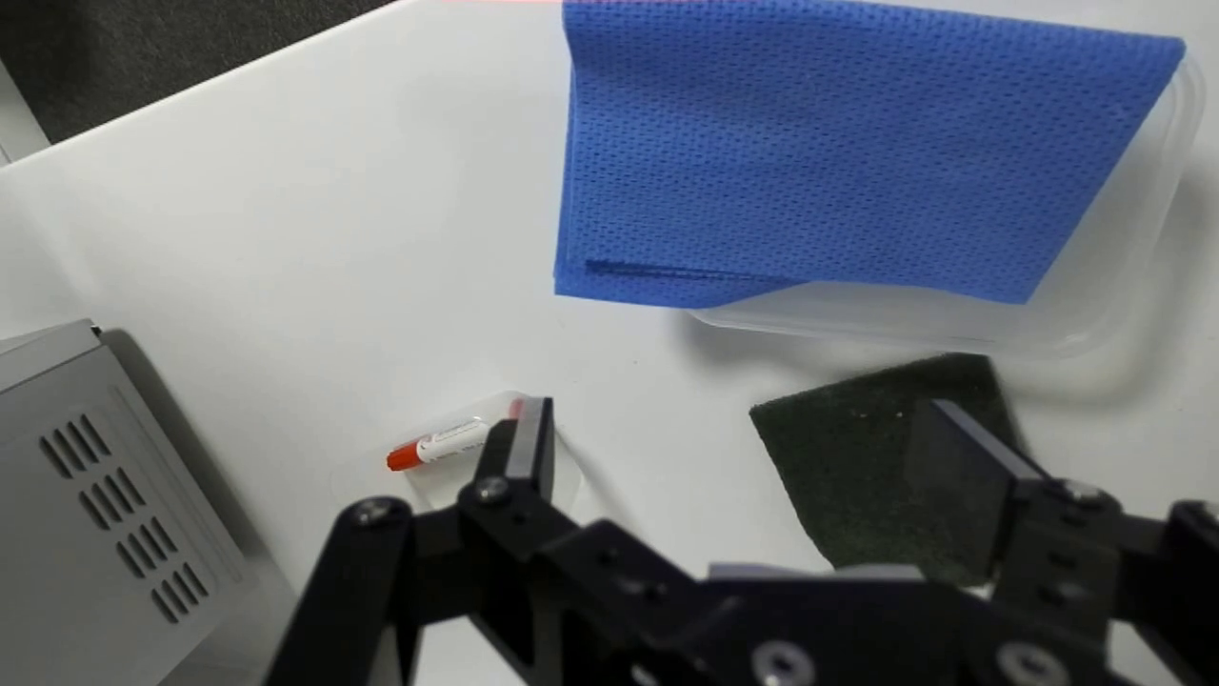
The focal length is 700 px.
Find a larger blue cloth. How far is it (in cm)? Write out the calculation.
Pixel: (839, 146)
Opposite edges: (567, 153), (1121, 153)
Apparent span = 1121 - 567 = 554 px
Actual span ~ 19.1 cm
Distance = focal length * actual span / apparent span = 700 * 19.1 / 554 = 24.1 cm
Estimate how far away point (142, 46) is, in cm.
169.5
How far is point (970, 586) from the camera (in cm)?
38.7
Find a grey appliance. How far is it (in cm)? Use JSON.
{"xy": [96, 497], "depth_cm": 52.9}
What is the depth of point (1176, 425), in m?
0.32
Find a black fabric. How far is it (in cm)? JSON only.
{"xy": [886, 448], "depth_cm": 36.0}
